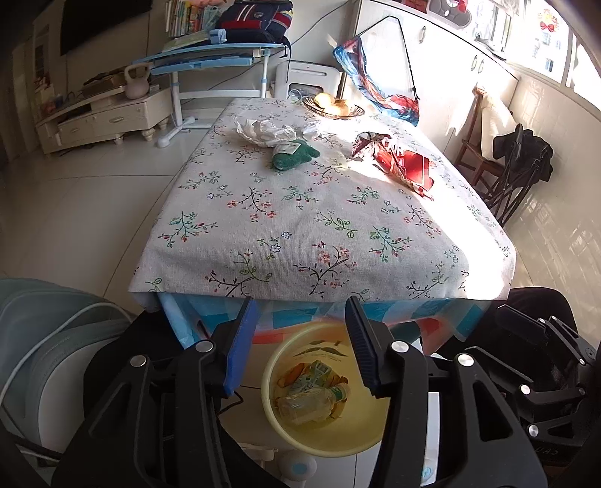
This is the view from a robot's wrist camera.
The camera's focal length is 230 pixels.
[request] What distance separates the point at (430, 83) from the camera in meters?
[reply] 0.956 metres
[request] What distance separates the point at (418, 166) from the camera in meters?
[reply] 0.300 metres
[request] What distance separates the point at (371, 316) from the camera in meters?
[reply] 0.314 metres
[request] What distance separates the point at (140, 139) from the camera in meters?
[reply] 1.187 metres
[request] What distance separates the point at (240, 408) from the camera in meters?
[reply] 0.424 metres
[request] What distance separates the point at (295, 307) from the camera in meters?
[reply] 0.267 metres
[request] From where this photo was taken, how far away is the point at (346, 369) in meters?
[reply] 0.462 metres
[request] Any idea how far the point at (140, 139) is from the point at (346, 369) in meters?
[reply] 1.715 metres
